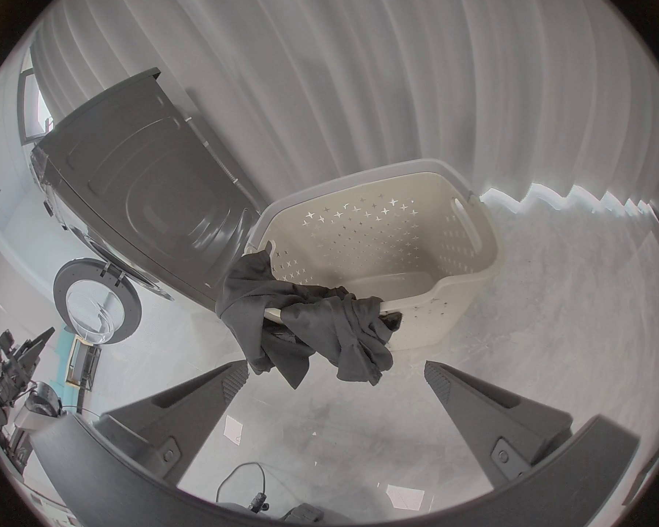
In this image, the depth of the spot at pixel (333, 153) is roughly 66 cm.
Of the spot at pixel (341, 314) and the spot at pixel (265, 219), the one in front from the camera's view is the spot at pixel (341, 314).
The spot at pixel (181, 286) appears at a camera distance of 41 cm.
